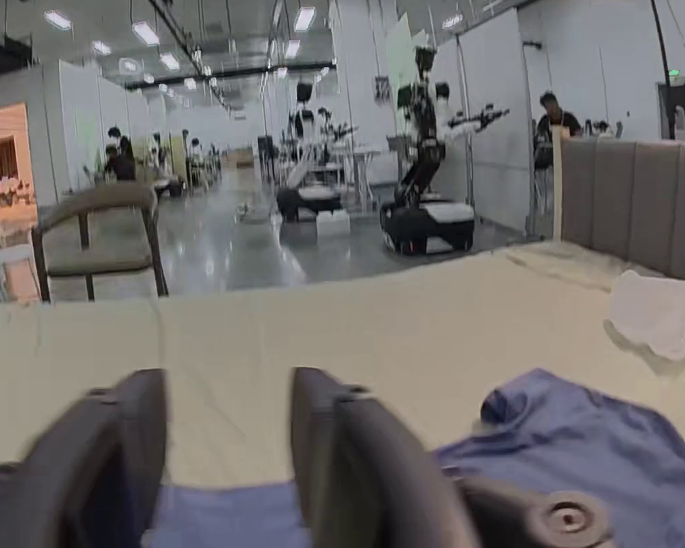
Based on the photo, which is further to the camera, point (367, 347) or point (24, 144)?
point (24, 144)

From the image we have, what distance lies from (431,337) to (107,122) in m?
7.964

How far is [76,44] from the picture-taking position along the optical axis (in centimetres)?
562.0

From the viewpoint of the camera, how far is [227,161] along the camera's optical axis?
718.7 cm

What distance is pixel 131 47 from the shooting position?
6.138 meters

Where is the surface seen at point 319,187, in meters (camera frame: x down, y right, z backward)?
(-0.954, -0.242, -4.229)

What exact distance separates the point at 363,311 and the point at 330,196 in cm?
331.5

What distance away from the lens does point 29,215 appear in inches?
214.24

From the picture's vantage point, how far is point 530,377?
59.0cm

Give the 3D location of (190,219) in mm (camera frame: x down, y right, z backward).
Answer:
(-732, -2060, -4915)

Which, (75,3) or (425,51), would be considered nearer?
(425,51)

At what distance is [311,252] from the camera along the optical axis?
3.202 m

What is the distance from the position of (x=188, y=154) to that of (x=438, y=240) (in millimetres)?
5755

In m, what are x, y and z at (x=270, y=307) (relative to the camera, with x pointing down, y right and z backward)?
(0.085, -0.179, -0.958)

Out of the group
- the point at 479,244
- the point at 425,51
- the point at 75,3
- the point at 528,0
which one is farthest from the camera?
the point at 528,0

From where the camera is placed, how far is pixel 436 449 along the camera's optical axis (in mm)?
495

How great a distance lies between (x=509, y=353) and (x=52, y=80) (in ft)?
25.519

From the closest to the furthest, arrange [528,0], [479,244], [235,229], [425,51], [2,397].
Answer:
[2,397] < [425,51] < [479,244] < [235,229] < [528,0]

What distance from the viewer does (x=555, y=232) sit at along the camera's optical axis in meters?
1.339

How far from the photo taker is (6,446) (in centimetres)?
39.0

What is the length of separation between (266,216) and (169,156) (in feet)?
11.503

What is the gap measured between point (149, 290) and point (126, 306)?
1.761 meters

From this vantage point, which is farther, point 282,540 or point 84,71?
point 84,71
